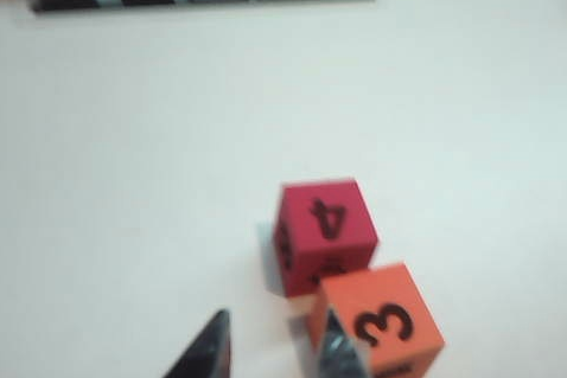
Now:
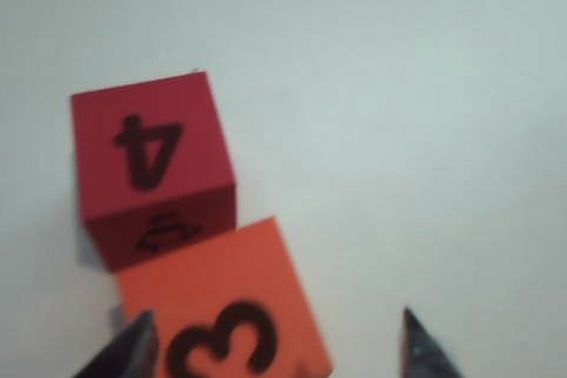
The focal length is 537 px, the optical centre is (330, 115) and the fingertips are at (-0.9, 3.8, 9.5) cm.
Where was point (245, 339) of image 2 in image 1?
[394, 322]
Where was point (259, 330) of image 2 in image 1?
[401, 318]
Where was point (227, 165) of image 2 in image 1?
[373, 231]
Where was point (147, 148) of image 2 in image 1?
[329, 217]
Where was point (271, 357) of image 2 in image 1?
[410, 333]
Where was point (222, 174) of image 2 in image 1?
[371, 235]
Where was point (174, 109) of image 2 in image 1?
[341, 198]
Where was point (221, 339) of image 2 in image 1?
[381, 320]
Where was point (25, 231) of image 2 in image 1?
[231, 267]
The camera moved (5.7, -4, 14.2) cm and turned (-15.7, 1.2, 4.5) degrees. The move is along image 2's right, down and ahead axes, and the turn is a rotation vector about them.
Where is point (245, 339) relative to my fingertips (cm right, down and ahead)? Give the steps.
Match in image 1: (394, 322)
Lens distortion: small
Without the rotation = (394, 322) rotated by (15.7, -1.2, -4.5) degrees = (388, 161)
Disparity in y = 161 − 339 = -178 px
Pixels from centre = 161 − 115 = 46 px
Depth = (focal length × move down − pixels from centre × move ahead) / disparity = (537 × (-4) − 46 × 14.2) / (-178) = (-2148 − 653.2) / (-178) = -2801.2 / (-178) = 15.7 cm
Right of the camera = (x − centre x) × depth / focal length = (245 − 330) × 15.7 / 537 = -2.5 cm
Down from the camera = (y − centre y) × depth / focal length = (339 − 115) × 15.7 / 537 = 6.5 cm
Offset = (right, down, depth) − fingertips = (-2.5, 6.5, 15.7) − (-0.9, 3.8, 9.5) = (-1.6, 2.7, 6.2) cm
Between the fingers? no
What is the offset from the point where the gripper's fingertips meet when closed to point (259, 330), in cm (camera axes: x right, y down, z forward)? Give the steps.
Match in image 1: (401, 318)
Lens distortion: small
Without the rotation = (401, 318) rotated by (15.7, -1.2, -4.5) degrees = (395, 157)
Disparity in y = 157 − 330 = -173 px
Pixels from centre = 157 − 115 = 42 px
Depth = (focal length × move down − pixels from centre × move ahead) / disparity = (537 × (-4) − 42 × 14.2) / (-173) = (-2148 − 596.4) / (-173) = -2744.4 / (-173) = 15.9 cm
Right of the camera = (x − centre x) × depth / focal length = (259 − 330) × 15.9 / 537 = -2.1 cm
Down from the camera = (y − centre y) × depth / focal length = (330 − 115) × 15.9 / 537 = 6.4 cm
Offset = (right, down, depth) − fingertips = (-2.1, 6.4, 15.9) − (-0.9, 3.8, 9.5) = (-1.2, 2.6, 6.4) cm
Between the fingers? no
